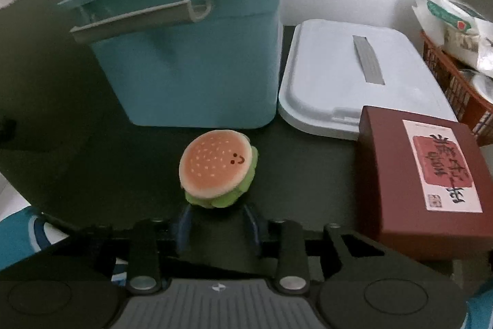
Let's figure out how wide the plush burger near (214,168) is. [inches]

2.0

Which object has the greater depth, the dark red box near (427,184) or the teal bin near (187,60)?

teal bin

